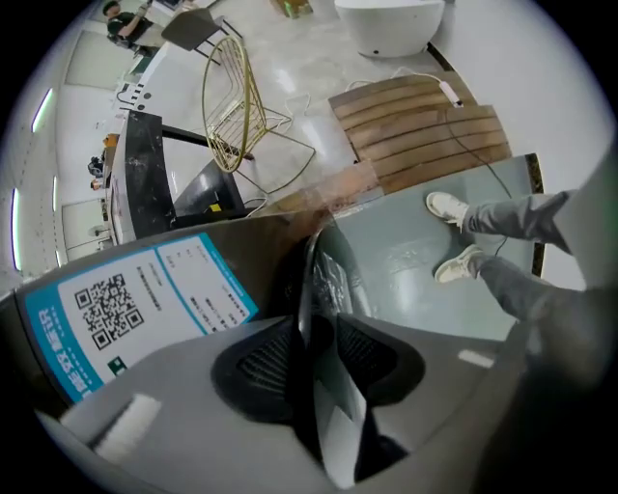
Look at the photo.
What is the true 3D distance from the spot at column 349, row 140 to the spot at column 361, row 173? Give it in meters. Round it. roughly 0.39 meters
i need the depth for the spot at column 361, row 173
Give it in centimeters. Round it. Looks like 55 centimeters.
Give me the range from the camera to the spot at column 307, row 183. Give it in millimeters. Around 898 millimeters.
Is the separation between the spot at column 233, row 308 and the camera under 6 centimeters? Nope
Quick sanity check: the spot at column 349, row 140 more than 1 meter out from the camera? Nope
